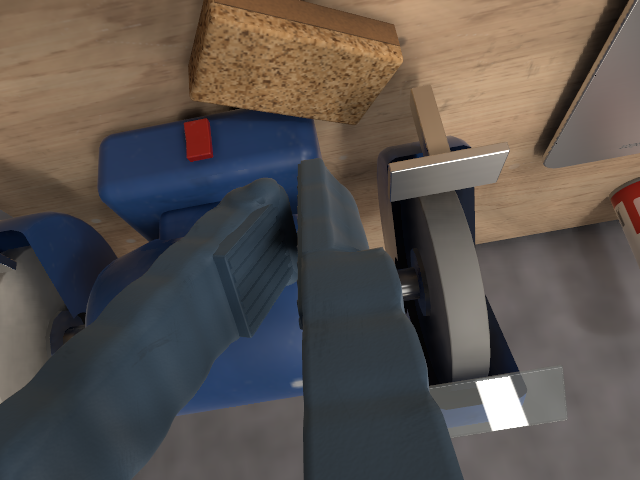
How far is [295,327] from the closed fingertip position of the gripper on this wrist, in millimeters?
111

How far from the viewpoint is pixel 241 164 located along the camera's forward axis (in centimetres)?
31.3

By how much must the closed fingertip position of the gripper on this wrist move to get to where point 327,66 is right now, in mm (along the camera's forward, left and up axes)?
(79, -10, 82)

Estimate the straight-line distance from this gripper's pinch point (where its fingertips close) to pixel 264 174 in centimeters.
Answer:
13.1

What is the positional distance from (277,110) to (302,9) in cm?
6.1

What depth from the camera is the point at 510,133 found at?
41.6cm

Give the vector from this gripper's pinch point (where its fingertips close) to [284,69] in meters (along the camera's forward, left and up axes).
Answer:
(0.077, 0.013, 0.079)

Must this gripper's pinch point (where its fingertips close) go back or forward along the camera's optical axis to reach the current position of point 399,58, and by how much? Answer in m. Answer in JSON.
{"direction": "forward", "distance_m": 0.083}

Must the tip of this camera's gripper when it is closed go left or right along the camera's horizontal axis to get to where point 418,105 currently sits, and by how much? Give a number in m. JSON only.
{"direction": "right", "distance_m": 0.062}

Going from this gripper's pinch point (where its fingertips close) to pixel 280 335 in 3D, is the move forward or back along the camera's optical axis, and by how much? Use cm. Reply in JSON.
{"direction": "forward", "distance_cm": 9.1}

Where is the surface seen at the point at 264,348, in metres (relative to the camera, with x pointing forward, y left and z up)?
(0.286, 0.032, -0.063)

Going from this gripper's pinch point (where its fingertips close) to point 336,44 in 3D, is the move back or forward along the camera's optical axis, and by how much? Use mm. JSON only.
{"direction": "forward", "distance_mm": 67}

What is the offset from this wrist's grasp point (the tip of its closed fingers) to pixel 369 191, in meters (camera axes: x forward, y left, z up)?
(0.281, -0.054, 0.033)

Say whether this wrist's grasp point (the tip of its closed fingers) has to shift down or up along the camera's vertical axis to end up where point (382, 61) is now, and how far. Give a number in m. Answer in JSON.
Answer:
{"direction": "up", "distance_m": 0.086}

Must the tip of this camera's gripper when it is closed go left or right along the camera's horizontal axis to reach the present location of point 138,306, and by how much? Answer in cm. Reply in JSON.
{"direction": "left", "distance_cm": 3.8}

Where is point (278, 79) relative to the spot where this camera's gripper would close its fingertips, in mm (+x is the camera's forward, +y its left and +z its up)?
(83, 17, 76)

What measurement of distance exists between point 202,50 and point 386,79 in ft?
0.348

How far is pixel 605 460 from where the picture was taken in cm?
54.6

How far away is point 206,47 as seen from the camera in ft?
0.815

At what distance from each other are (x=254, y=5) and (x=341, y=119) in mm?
94
